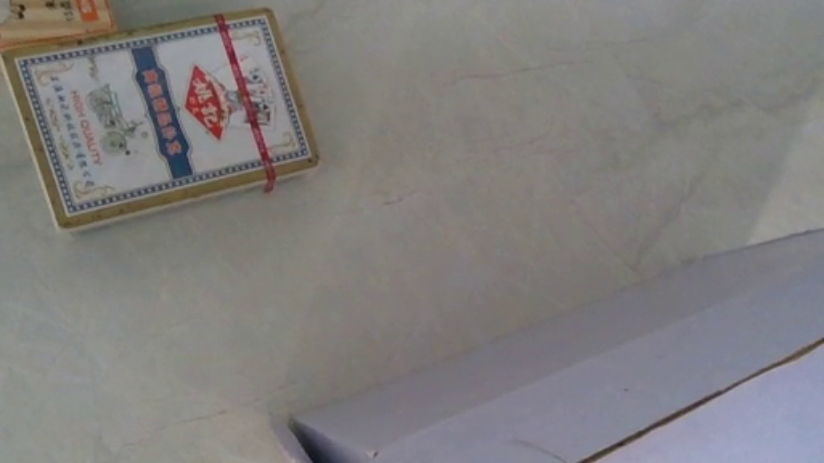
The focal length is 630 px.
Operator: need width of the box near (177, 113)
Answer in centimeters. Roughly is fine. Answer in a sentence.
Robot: The physical width of the box near (177, 113) comes out to 6 cm.
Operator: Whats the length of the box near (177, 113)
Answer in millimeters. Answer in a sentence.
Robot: Lengthwise, the box near (177, 113) comes in at around 88 mm.
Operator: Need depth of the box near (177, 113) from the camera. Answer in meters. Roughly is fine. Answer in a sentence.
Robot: Along the camera's viewing axis, the box near (177, 113) is 0.21 m out.
